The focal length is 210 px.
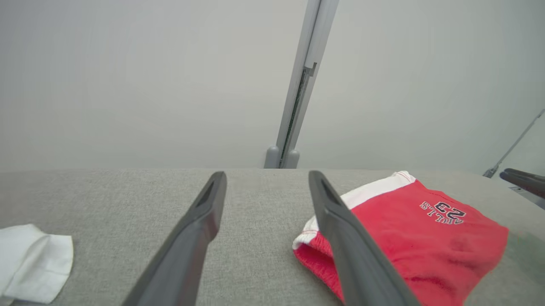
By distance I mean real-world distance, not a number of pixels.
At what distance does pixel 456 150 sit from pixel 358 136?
1.596ft

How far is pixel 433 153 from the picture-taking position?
32.52 inches

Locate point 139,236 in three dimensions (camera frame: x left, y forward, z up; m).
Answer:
(0.133, 0.203, -0.075)

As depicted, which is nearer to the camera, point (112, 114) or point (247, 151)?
point (112, 114)

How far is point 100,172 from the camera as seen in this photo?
0.282m

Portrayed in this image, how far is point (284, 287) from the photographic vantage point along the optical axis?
186 mm

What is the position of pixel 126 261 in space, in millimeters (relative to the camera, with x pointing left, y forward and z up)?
(130, 180, -89)

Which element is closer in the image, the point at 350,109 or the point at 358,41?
the point at 358,41

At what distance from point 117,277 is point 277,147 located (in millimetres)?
562

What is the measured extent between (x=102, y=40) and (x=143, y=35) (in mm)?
85

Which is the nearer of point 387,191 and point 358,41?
point 387,191

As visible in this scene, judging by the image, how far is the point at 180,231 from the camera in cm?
6.7

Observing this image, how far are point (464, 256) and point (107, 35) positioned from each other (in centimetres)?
68.4

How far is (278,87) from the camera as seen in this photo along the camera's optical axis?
575 millimetres

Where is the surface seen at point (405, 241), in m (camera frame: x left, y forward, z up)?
(-0.135, 0.207, -0.082)

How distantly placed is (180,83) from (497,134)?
3.984ft

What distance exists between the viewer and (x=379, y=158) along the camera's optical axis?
78.9 centimetres

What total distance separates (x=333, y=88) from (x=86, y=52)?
600mm

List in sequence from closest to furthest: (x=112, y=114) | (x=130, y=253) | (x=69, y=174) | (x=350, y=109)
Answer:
(x=130, y=253) → (x=69, y=174) → (x=112, y=114) → (x=350, y=109)

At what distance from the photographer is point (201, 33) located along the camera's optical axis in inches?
18.15

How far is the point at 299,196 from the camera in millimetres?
303

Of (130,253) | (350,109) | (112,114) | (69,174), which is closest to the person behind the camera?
(130,253)

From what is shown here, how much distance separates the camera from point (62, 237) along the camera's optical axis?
17.6cm
